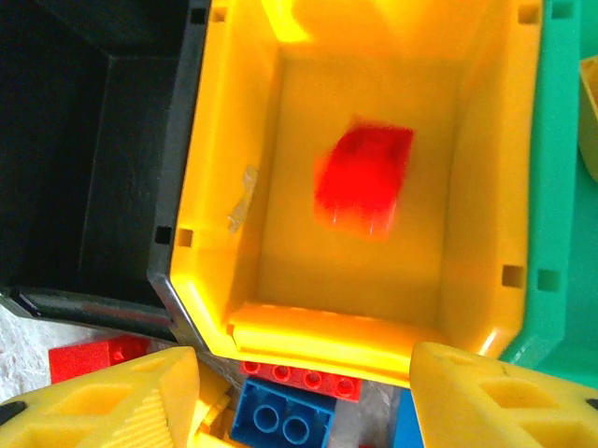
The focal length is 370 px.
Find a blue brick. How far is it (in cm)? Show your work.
Position in the image: (280, 420)
Endpoints: (237, 408), (330, 432)
Size in the image = sqrt((330 - 237)^2 + (432 - 408)^2) = 96 px
Physical size: about 4.8 cm
Depth = focal length * physical size / size in the image = 370 * 4.8 / 96 = 18.5 cm
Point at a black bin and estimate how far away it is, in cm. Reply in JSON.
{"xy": [103, 140], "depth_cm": 23.7}
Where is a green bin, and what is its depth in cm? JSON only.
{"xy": [556, 140], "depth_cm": 11.6}
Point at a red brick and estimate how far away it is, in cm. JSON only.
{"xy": [363, 179], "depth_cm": 17.3}
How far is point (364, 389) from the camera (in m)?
0.197
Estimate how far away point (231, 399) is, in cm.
20.8
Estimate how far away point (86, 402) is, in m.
0.070
